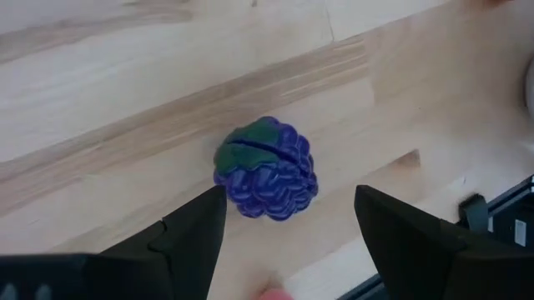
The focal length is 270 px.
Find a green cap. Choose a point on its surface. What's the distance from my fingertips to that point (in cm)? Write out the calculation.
Where the fingertips would meet: at (294, 200), depth ≈ 11.0 cm
Green cap: at (243, 156), depth ≈ 12.5 cm
Ahead = object depth - fingertip depth = 12.5 - 11.0 = 1.5 cm
Right of the fingertips ≈ -2.2 cm
Down from the fingertips ≈ -1.7 cm
Total distance = √(ahead² + right² + down²) = √(1.5² + (-2.2)² + (-1.7)²) = 3.2 cm
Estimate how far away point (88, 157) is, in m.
0.131
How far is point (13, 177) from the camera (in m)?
0.122
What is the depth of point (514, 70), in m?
0.228
